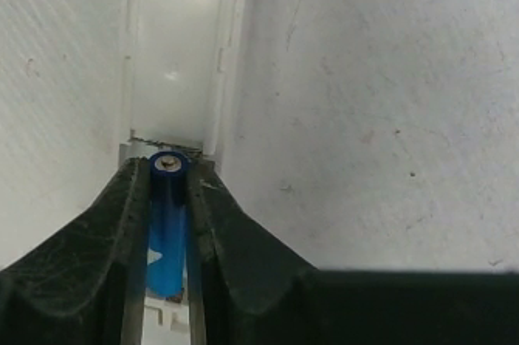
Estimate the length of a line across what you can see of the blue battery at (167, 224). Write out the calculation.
Real size ≈ 3.7 cm
Endpoints: (165, 297), (170, 150)
Apparent size = √((170 - 165)² + (297 - 150)²) = 147 px
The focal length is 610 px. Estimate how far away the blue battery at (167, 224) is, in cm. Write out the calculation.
Depth = focal length × real size / apparent size = 610 × 3.7 / 147 = 15.4 cm
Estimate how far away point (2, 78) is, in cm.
18.2
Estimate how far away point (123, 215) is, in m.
0.10
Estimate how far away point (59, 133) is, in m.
0.18
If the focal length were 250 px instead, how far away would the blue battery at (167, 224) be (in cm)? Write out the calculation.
Depth = focal length × real size / apparent size = 250 × 3.7 / 147 = 6.3 cm
